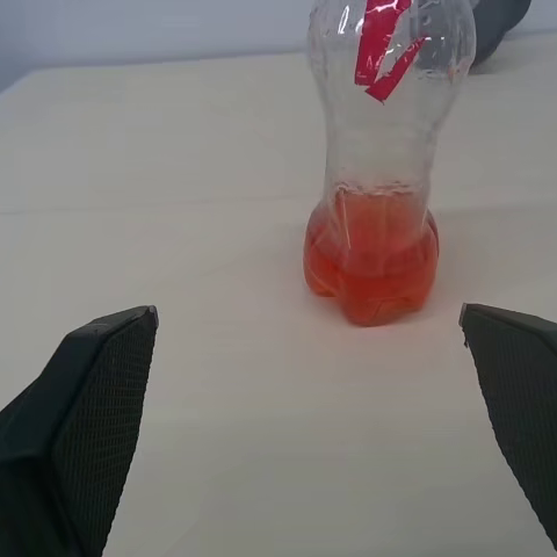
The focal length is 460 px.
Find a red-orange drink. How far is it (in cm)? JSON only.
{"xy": [388, 248], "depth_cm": 19.1}
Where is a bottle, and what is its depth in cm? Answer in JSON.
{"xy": [391, 60], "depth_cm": 14.1}
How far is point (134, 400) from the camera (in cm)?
8.6
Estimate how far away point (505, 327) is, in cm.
8.6
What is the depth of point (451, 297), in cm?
20.6
